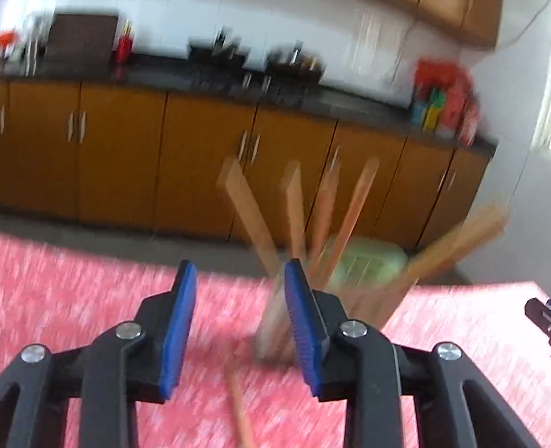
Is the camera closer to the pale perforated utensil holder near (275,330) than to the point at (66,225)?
Yes
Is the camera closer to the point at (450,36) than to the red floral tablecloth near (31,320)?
No
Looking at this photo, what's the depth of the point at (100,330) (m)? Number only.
0.306
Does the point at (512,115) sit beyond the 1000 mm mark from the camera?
Yes
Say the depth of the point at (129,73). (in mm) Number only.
1214
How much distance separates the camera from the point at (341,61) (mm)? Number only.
1757
